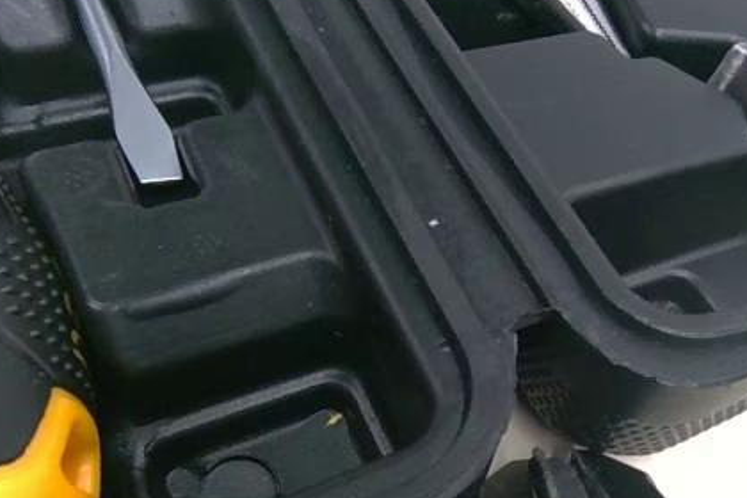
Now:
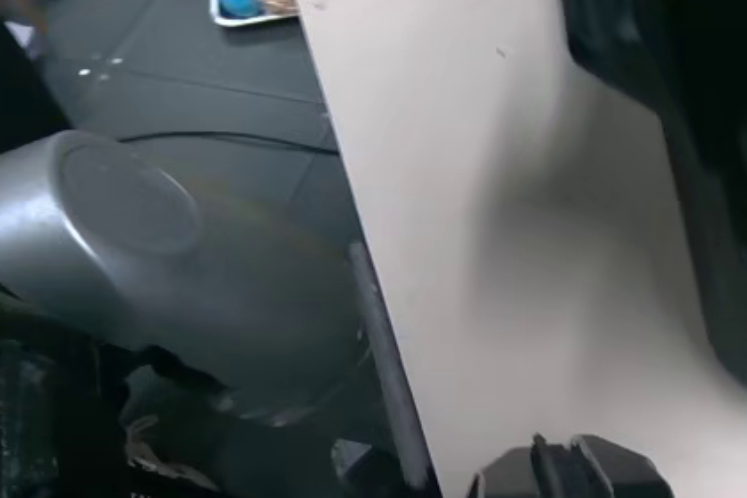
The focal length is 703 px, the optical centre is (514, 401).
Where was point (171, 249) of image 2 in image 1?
out of view
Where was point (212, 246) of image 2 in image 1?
out of view
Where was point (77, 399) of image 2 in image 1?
out of view
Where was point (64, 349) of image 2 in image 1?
out of view
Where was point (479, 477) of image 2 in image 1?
on the gripper
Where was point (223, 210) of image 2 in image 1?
out of view
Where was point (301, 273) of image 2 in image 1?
out of view
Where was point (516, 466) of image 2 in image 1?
on the gripper
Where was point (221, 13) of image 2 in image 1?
out of view
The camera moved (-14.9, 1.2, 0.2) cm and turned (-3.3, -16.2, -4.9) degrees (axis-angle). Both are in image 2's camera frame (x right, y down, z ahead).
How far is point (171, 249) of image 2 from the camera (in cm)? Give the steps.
Same point in image 1: out of view, so can't triangulate
Depth ≈ 28.8 cm
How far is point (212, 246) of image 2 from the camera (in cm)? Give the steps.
Same point in image 1: out of view, so can't triangulate
Depth ≈ 30.4 cm
